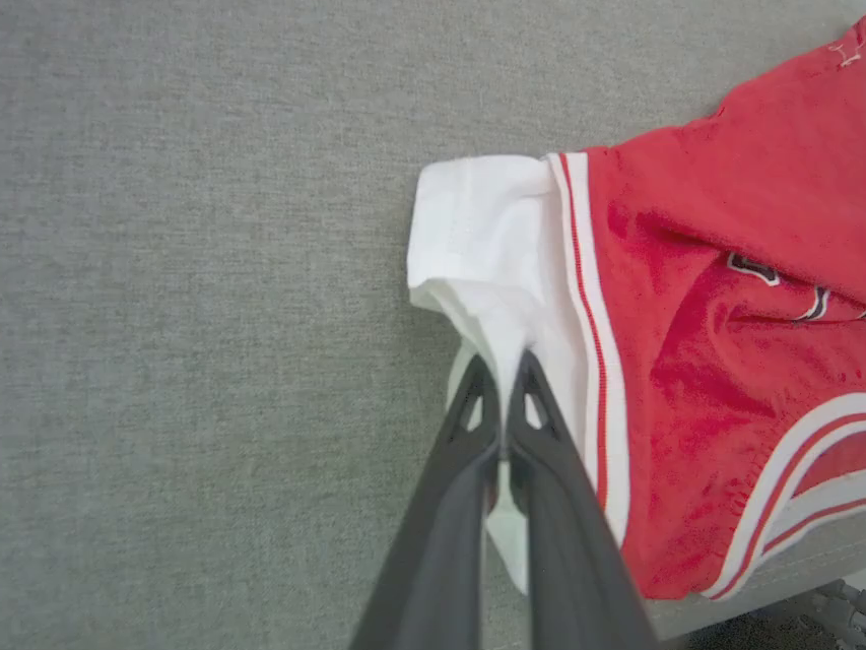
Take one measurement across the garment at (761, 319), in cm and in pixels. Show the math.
True size: about 18.6 cm
Opposite edges: (689, 124), (834, 517)
Size in the image = sqrt((834 - 689)^2 + (517 - 124)^2) = 419 px
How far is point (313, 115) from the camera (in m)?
0.167
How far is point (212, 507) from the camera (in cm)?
13.7
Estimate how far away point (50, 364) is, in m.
0.131
